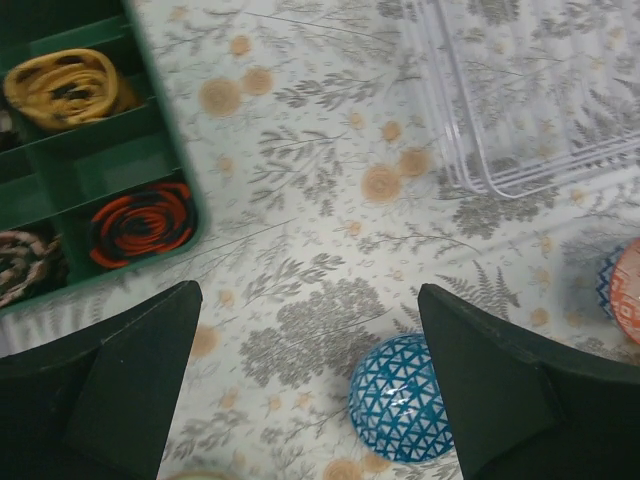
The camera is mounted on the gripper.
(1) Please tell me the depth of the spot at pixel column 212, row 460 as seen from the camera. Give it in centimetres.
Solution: 39
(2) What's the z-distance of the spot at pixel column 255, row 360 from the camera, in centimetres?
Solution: 39
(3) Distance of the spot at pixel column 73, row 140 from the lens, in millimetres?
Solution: 330
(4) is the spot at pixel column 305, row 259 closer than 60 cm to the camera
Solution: Yes.
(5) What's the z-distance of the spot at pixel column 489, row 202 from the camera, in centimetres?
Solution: 41
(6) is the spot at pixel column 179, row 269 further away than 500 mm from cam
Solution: No.
